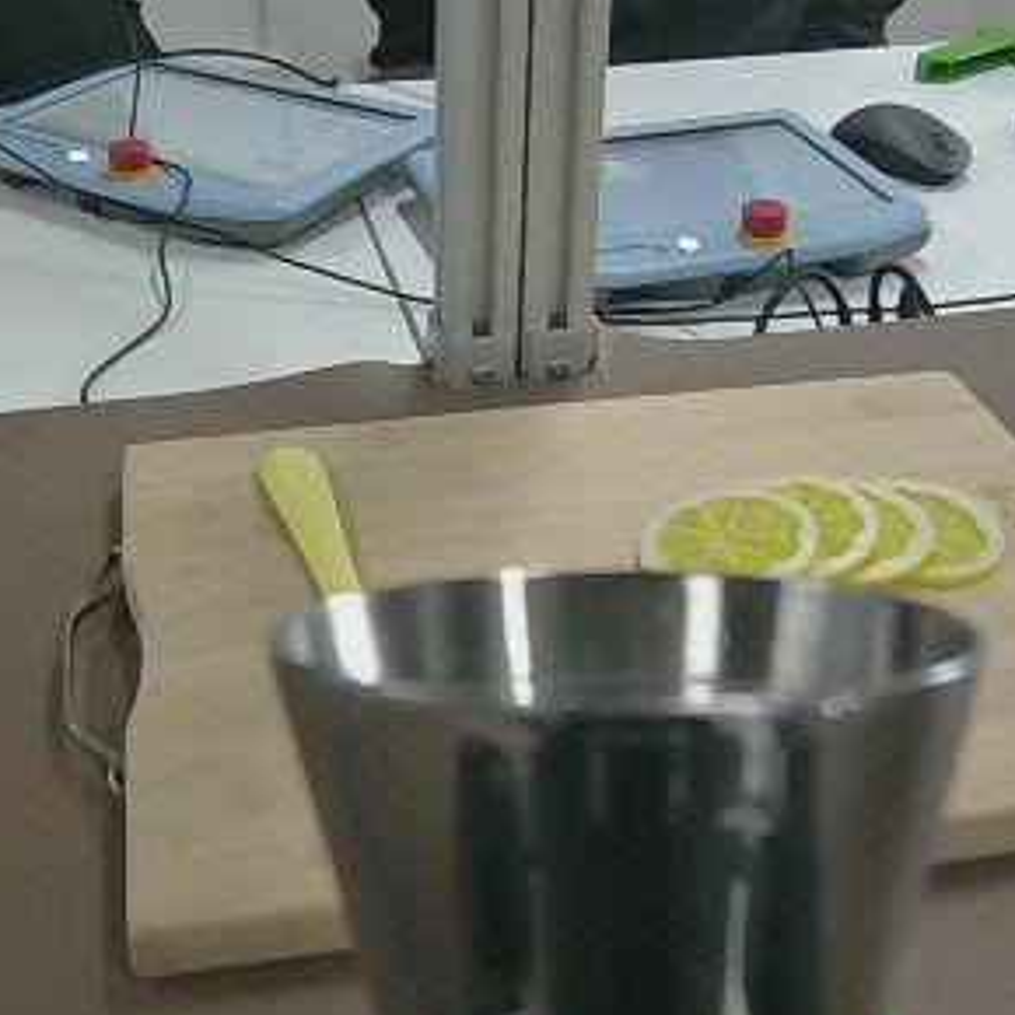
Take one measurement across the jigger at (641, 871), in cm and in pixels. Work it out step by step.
Physical span ≈ 3.9 cm
Edges: (337, 871), (925, 871)
Span in pixels = 925 − 337 = 588 px
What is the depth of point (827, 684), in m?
0.149
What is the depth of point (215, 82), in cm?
125.3
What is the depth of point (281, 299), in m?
0.991
